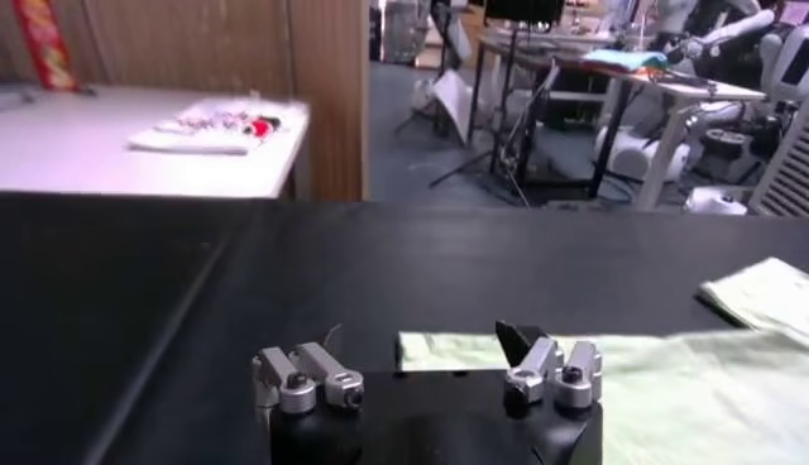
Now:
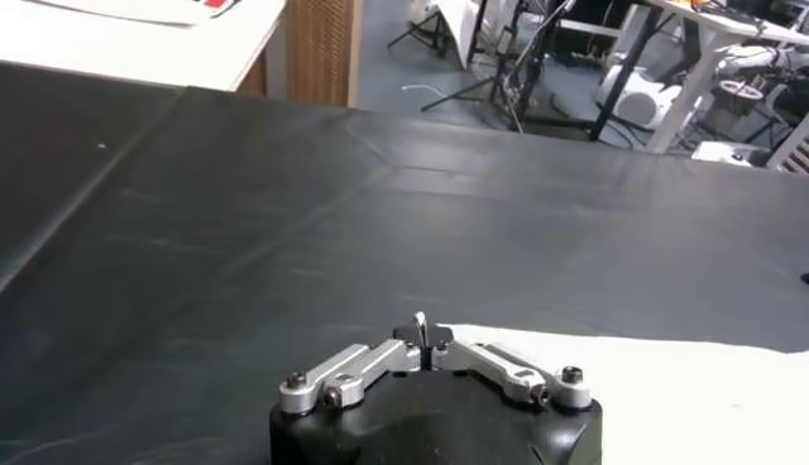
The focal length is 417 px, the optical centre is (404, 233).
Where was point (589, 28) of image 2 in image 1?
[577, 96]
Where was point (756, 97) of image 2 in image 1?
[742, 142]
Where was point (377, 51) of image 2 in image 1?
[385, 138]
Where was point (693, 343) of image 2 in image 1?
[605, 338]
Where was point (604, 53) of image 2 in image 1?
[595, 116]
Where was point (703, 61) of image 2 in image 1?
[672, 120]
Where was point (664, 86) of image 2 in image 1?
[648, 142]
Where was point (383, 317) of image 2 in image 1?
[394, 335]
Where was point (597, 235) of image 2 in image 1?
[543, 274]
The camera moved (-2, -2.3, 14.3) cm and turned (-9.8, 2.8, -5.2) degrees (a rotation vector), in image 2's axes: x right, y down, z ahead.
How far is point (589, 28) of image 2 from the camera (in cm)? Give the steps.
Match in image 1: (577, 96)
Lens distortion: small
Corrected for the turn = (577, 96) rotated by (9.8, -2.8, 5.2) degrees = (580, 32)
Parallax in x = 580 - 589 = -9 px, too small to triangulate
Estimated depth: about 341.1 cm
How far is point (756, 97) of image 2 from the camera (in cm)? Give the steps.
Match in image 1: (742, 142)
Lens distortion: small
Corrected for the turn = (742, 142) rotated by (9.8, -2.8, 5.2) degrees = (734, 100)
Parallax in x = 734 - 756 = -22 px
Pixels from centre = 734 - 404 = 330 px
Depth = (focal length * move right - pixels from centre * move ahead) / parallax = (417 * (-2) - 330 * 14.3) / (-22) = (-834 - 4719) / (-22) = -5553 / (-22) = 252.4 cm
